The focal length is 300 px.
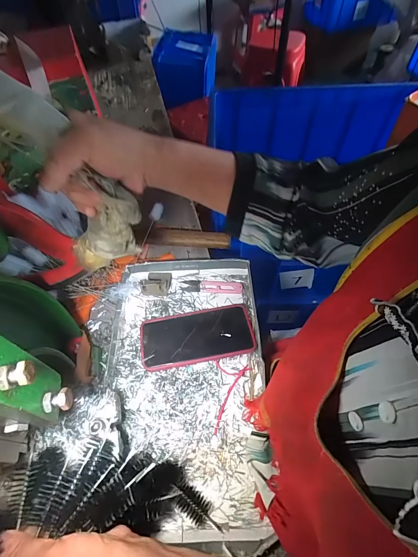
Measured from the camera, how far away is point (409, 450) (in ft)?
0.532

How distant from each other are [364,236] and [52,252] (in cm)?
33.0

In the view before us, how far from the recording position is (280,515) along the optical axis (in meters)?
0.273

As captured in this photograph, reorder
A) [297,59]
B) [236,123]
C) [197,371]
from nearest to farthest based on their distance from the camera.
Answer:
[197,371] < [236,123] < [297,59]

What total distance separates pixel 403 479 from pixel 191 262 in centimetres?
38.4

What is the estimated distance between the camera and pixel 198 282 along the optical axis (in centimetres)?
50.2

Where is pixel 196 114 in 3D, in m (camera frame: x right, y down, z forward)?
(-0.050, -0.657, 1.188)

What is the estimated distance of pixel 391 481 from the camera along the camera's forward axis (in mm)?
170

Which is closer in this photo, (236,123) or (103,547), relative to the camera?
(103,547)

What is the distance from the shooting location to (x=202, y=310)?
0.463 meters

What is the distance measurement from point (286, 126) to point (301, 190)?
2.147 feet

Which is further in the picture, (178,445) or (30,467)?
(178,445)

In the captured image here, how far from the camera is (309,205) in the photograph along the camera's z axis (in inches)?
12.59

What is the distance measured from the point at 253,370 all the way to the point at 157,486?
0.585 ft

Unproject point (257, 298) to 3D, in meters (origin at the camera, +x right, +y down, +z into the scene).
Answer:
(0.158, 0.065, 0.967)

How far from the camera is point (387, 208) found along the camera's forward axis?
0.256 m

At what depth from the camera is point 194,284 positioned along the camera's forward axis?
0.499m

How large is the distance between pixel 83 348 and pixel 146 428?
0.131m

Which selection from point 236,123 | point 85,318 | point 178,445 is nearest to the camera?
point 178,445

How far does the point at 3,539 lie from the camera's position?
22.4 centimetres

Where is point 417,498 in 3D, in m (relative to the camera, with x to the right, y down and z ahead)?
(0.093, 0.098, 0.132)

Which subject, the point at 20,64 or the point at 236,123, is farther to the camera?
the point at 236,123

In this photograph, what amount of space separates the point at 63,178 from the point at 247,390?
330mm
